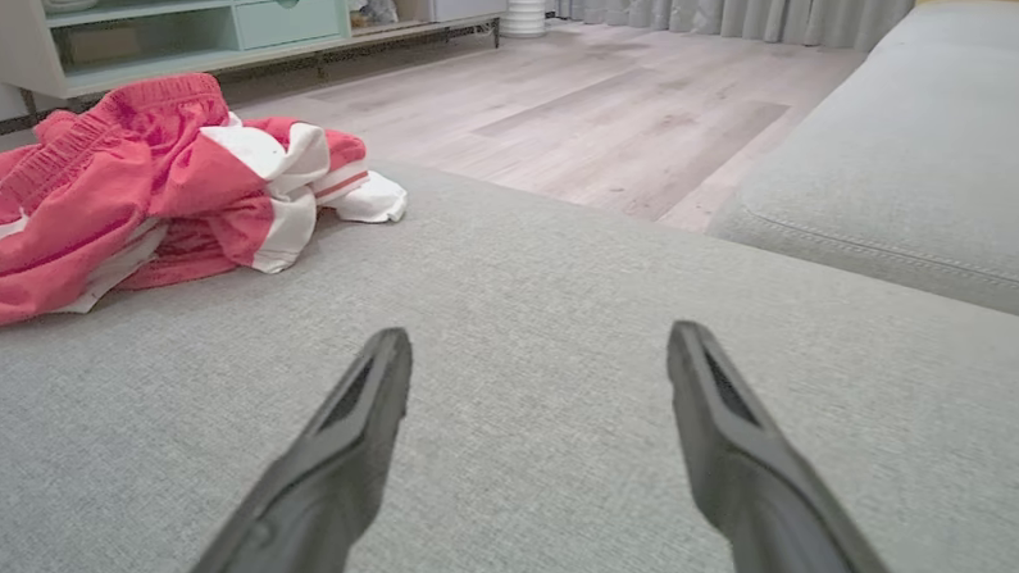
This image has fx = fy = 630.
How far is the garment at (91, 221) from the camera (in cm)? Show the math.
Actual size ~ 10.7 cm
Edge pixels: (68, 111), (106, 293)
Size in pixels = sqrt((106 - 68)**2 + (293 - 111)**2) = 186 px
Depth = focal length * actual size / size in pixels = 630 * 10.7 / 186 = 36.2 cm
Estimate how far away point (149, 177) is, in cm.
34.8
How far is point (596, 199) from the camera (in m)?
1.511
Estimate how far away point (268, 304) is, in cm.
34.3
